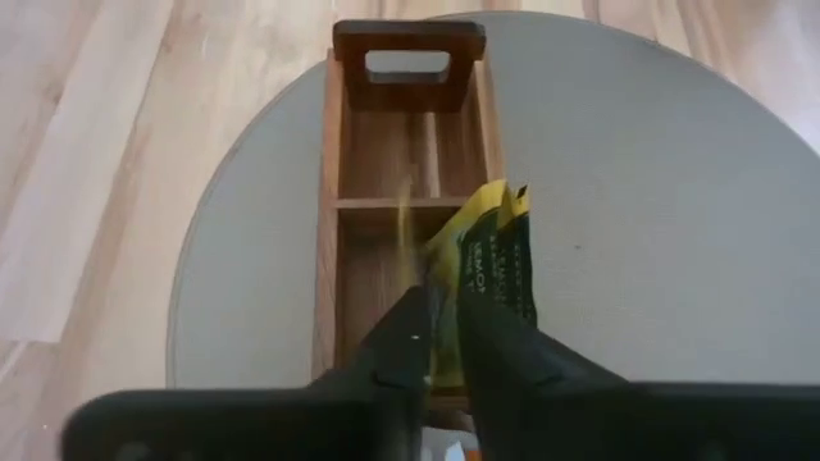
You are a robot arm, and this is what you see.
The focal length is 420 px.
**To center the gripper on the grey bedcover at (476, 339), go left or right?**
This image doesn't seem to have a grey bedcover in it.

